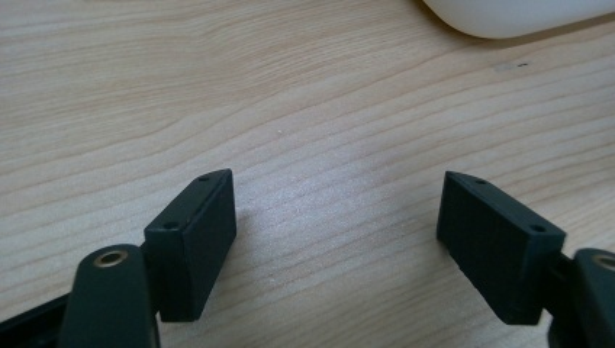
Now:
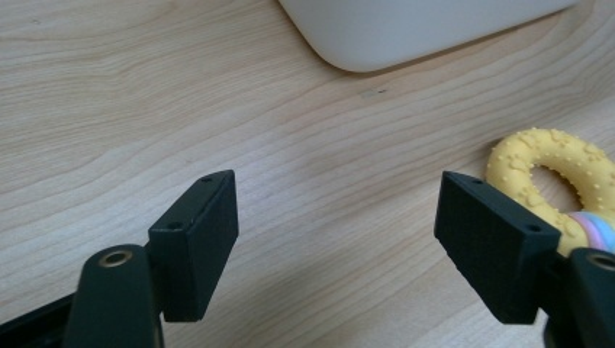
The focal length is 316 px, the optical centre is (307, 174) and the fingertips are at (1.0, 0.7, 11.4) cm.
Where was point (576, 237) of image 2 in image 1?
out of view
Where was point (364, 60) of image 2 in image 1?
[499, 23]
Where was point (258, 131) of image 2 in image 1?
[367, 103]
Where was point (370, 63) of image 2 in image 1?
[506, 27]
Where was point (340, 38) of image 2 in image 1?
out of view
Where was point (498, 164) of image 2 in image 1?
out of view
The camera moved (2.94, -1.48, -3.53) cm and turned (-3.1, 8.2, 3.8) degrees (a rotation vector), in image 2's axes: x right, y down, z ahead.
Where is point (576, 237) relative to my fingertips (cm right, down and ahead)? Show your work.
Match in image 1: out of view, so can't triangulate
Estimated depth ≈ 13.6 cm
Right of the camera = (x − centre x) × depth / focal length = (576 − 307) × 13.6 / 316 = 11.6 cm
Down from the camera = (y − centre y) × depth / focal length = (237 − 174) × 13.6 / 316 = 2.7 cm
Offset = (right, down, depth) − fingertips = (11.6, 2.7, 13.6) − (1.0, 0.7, 11.4) = (10.6, 2.0, 2.2) cm
If I closed now, would that point be between the fingertips? no
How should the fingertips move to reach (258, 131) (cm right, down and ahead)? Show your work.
Match in image 1: (367, 103)
Lens distortion: small
Without the rotation = (367, 103) rotated by (3.1, -8.2, -3.8) degrees = (316, 84)
Shift in x = 316 − 258 = 58 px
Pixels from centre = 316 − 307 = 9 px
Depth = (focal length × move right − pixels from centre × move ahead) / shift = (316 × 2.94 − 9 × (-3.53)) / 58 = (929.04 − (-31.77)) / 58 = 960.81 / 58 = 16.6 cm
Right of the camera = (x − centre x) × depth / focal length = (258 − 307) × 16.6 / 316 = -2.6 cm
Down from the camera = (y − centre y) × depth / focal length = (131 − 174) × 16.6 / 316 = -2.3 cm
Offset = (right, down, depth) − fingertips = (-2.6, -2.3, 16.6) − (1.0, 0.7, 11.4) = (-3.6, -3.0, 5.2) cm
If I closed now, would that point be between the fingertips? no
